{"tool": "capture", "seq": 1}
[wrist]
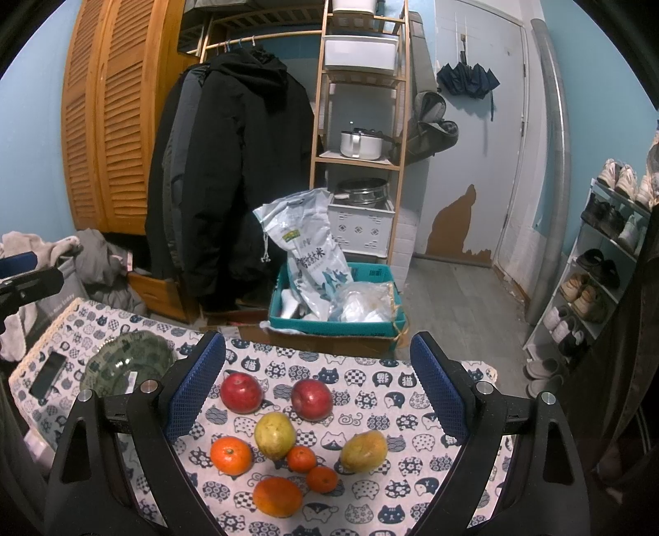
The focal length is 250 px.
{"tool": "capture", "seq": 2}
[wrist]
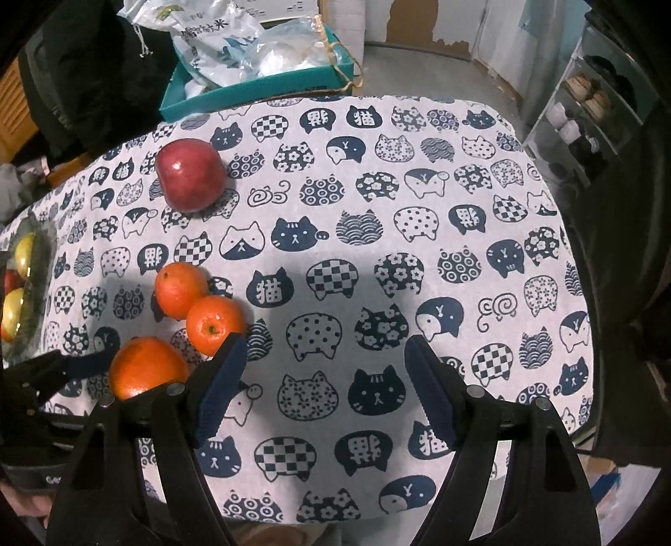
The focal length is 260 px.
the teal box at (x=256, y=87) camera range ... 33.6 cm.
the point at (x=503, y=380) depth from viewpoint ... 15.9 cm.
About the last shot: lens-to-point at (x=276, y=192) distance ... 23.5 cm.
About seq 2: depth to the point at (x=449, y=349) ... 17.7 cm.
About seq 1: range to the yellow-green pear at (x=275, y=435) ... 30.2 cm.
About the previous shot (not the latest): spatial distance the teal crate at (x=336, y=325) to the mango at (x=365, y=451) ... 35.3 cm.
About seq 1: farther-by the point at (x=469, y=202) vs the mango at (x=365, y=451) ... 117.8 cm.
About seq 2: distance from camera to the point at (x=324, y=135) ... 24.4 cm.
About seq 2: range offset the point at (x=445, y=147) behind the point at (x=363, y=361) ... 6.0 cm.
